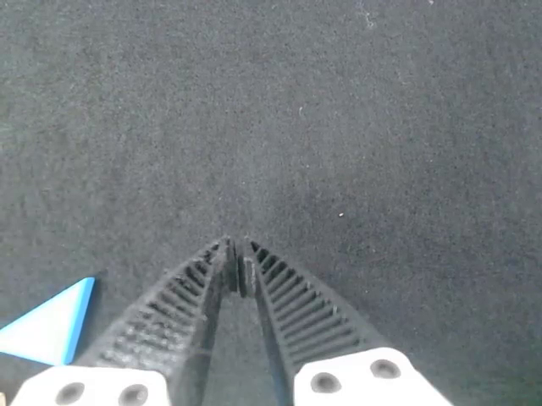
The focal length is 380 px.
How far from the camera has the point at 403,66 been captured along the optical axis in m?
0.159

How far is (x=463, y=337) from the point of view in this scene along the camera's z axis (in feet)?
0.488

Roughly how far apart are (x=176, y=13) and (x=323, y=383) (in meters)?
0.154

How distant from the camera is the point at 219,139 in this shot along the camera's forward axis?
16.0 centimetres

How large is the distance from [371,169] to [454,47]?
0.061 m

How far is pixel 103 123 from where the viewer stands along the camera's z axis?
16.2cm

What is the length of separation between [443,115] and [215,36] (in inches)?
3.94

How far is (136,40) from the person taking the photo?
0.543 feet

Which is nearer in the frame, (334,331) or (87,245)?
(334,331)

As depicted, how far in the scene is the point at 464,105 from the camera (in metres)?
0.157

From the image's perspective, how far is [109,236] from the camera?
0.518 feet

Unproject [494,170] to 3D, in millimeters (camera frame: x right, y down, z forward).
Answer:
(91, -11, 154)

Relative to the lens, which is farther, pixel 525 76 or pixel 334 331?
pixel 525 76

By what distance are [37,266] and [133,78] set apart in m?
0.087

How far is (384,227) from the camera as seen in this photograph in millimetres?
154

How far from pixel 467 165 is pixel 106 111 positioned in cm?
15.0

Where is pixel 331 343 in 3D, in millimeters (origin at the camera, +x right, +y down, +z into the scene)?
(15, 33, 86)

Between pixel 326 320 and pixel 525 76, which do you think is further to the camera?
pixel 525 76

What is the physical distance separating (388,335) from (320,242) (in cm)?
4.4

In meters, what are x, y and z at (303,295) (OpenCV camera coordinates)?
(0.010, 0.025, 0.099)

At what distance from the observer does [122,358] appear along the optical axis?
0.082 meters
